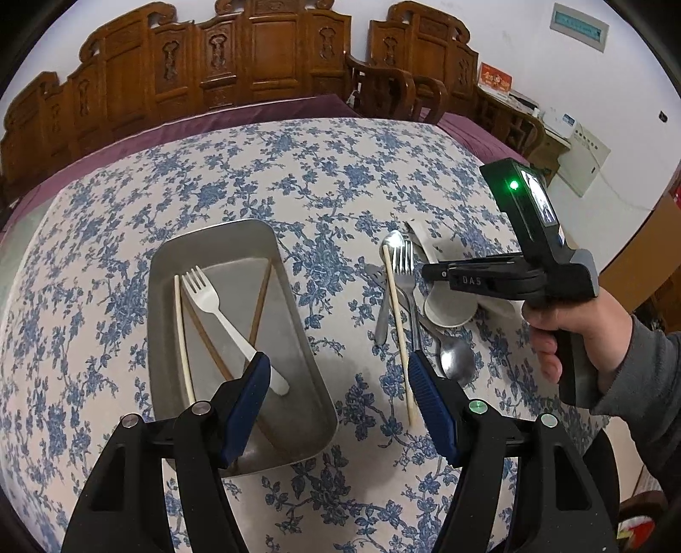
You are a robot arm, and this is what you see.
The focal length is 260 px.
the spot at (406,398) depth (from camera): 21 centimeters.
depth to the spot at (401,118): 66 centimeters.
depth of the spot at (286,370): 21 centimeters.
